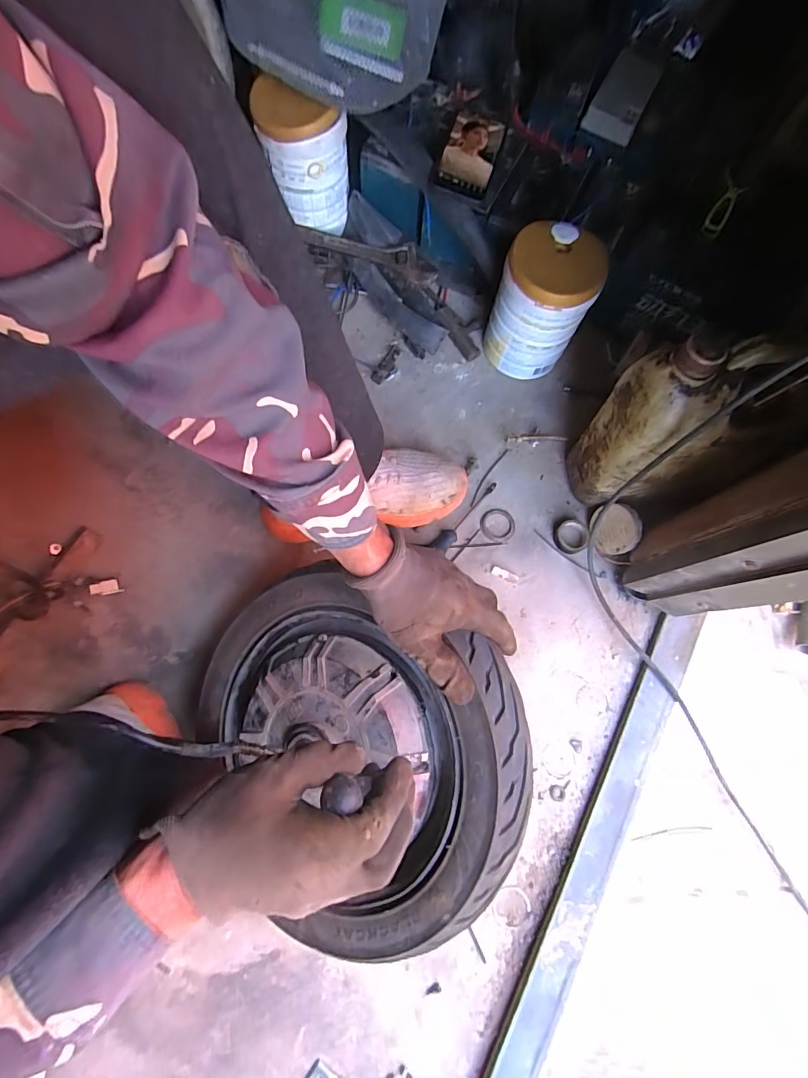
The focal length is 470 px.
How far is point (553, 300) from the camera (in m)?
0.61
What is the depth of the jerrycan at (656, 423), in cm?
56.2
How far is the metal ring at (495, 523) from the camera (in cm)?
67.2
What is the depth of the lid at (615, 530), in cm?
63.6
